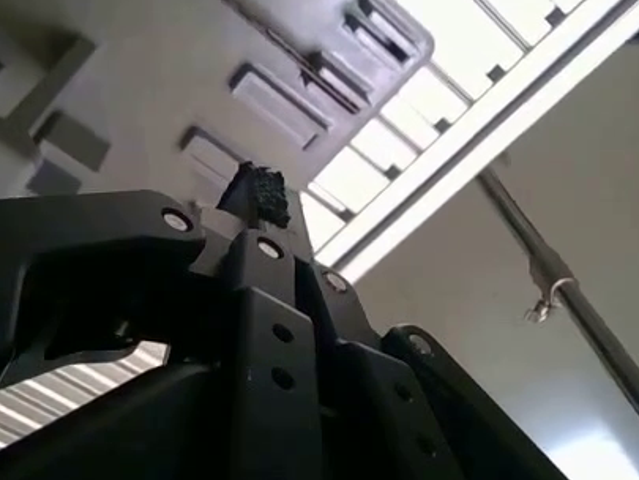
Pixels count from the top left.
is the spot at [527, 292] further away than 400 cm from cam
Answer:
no
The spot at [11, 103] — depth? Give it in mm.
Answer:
about 331 mm
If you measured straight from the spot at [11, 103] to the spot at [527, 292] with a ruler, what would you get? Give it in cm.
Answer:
about 136.1 cm
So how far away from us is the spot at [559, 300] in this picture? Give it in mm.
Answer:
about 550 mm
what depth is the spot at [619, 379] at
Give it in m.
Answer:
about 0.456 m
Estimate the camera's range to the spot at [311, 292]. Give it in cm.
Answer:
about 11.7 cm
